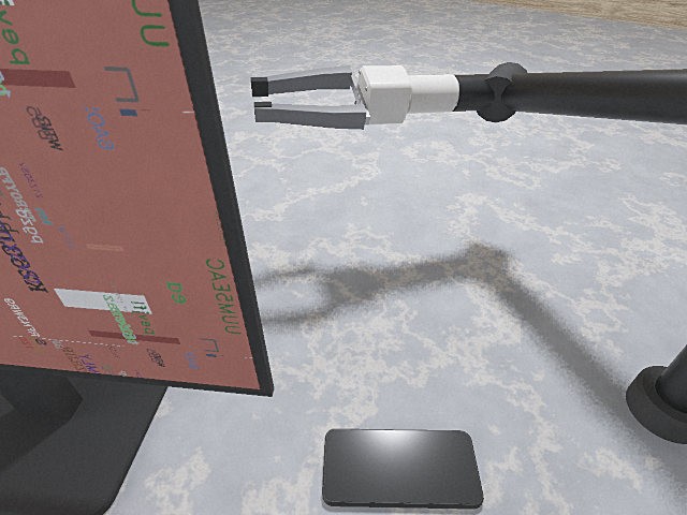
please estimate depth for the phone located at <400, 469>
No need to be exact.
417 millimetres

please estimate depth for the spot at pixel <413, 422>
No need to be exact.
462 millimetres

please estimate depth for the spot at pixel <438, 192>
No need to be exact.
802 millimetres

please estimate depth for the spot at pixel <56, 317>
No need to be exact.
316 millimetres

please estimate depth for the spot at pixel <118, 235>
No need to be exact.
254 millimetres

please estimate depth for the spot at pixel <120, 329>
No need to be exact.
317 millimetres

